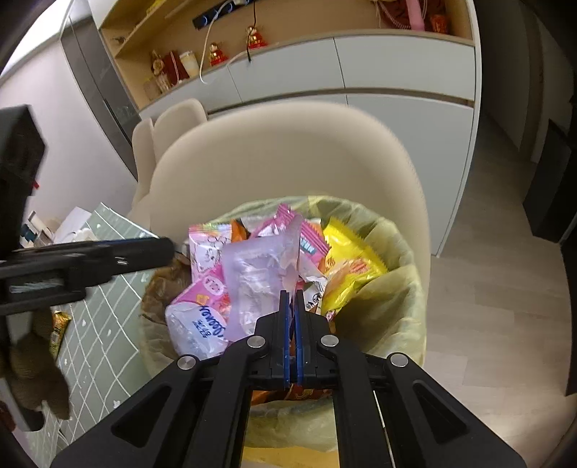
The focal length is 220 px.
Input: I'm wondering how far the pink-and-white wrapper at pixel (202, 313) is from the trash bin at pixel (397, 288). (Unit: meters) A rough figure will do.
Output: 0.13
Input: Who is nearer to the camera, the yellow snack packet at pixel (346, 259) or the trash bin at pixel (397, 288)?
Output: trash bin
Input: which one closer to camera, pixel (222, 142) or the translucent pink plastic pouch at pixel (252, 277)?
Output: translucent pink plastic pouch at pixel (252, 277)
Input: Report the depth value at the pink-and-white wrapper at pixel (202, 313). (Unit: meters) A rough figure will do.
Output: 0.14
Input: What's the spatial distance between pixel (390, 64) and the yellow snack packet at pixel (346, 259), in meters? A rough figure will do.
Output: 0.63
Input: How much deeper does pixel (390, 64) sit in the image than pixel (266, 344), in meters? A rough figure will do.
Output: 0.35
Input: What is the distance between the camera and pixel (413, 292), in meters? A rough figure will do.
Output: 0.11
